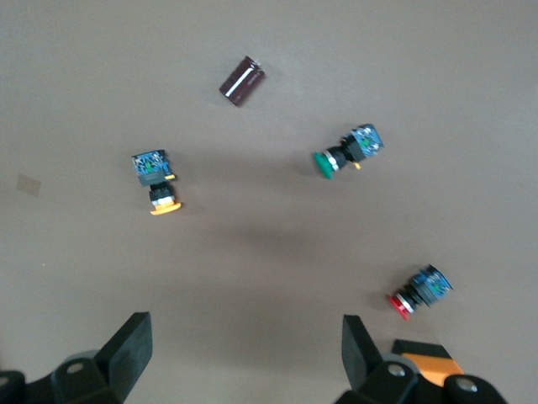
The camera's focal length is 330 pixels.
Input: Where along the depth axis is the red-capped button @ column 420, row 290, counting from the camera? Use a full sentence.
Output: The z-distance from the camera to the red-capped button @ column 420, row 290 is 0.434 meters.
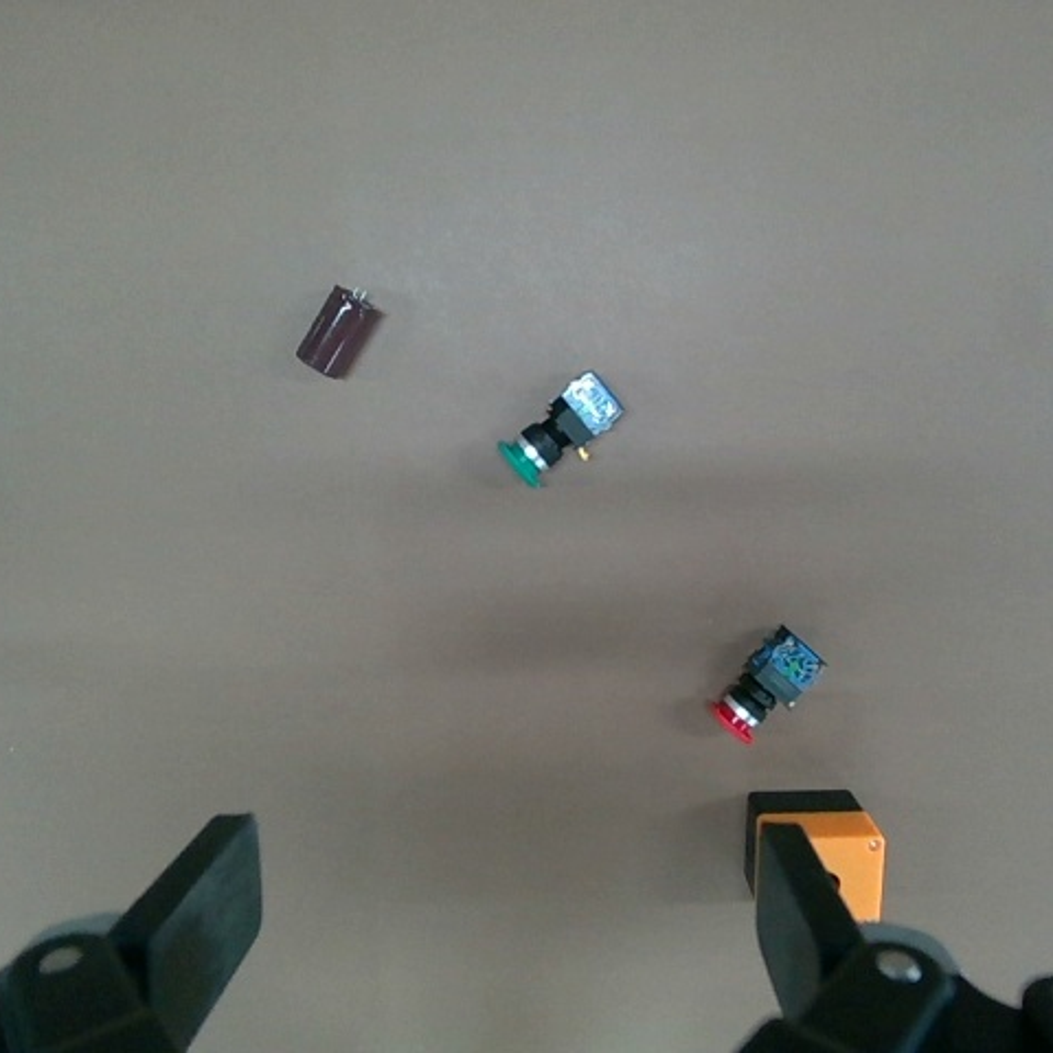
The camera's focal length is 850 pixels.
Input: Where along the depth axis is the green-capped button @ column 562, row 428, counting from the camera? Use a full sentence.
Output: The z-distance from the camera to the green-capped button @ column 562, row 428 is 0.532 meters.
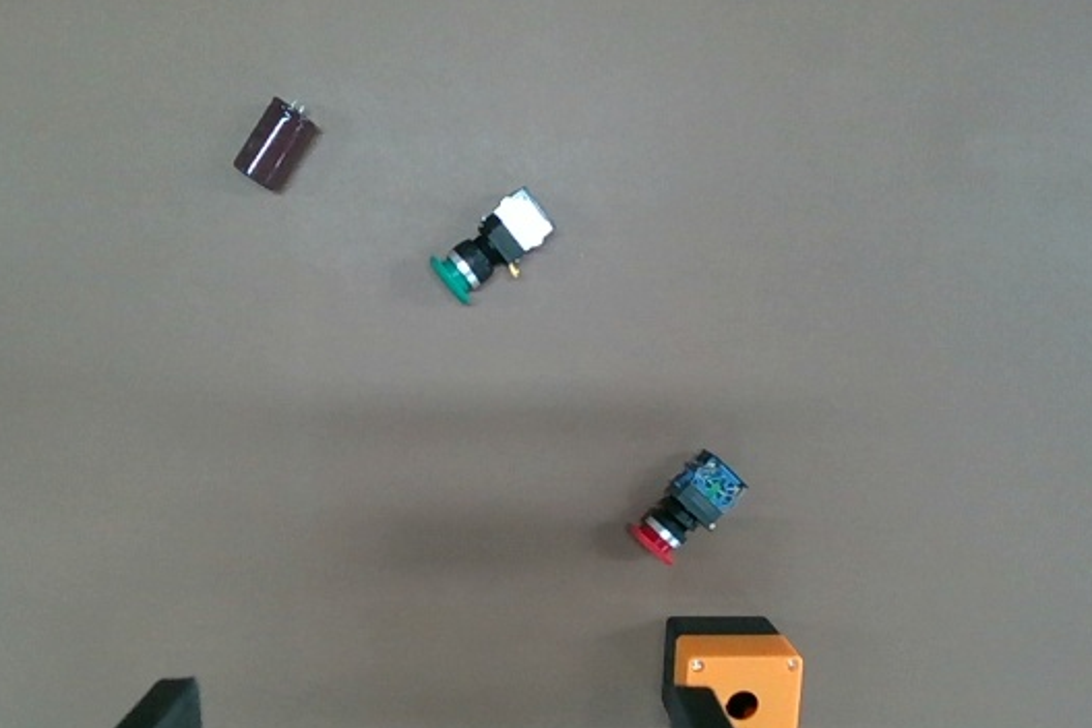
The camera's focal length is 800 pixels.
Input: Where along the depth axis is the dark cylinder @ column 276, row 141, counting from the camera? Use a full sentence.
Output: The z-distance from the camera to the dark cylinder @ column 276, row 141 is 0.497 meters.
